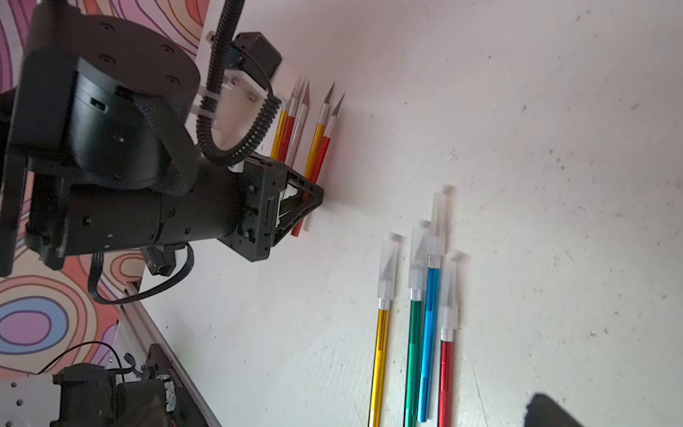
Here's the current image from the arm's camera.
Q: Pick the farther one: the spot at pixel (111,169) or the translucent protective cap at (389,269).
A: translucent protective cap at (389,269)
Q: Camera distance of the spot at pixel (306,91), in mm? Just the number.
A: 400
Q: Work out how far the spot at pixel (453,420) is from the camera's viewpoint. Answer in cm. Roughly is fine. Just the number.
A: 24
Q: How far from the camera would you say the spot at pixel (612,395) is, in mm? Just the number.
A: 181
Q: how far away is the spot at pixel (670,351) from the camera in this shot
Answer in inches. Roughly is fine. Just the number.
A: 7
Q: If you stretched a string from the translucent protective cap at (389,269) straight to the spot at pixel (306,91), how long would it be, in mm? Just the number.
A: 212
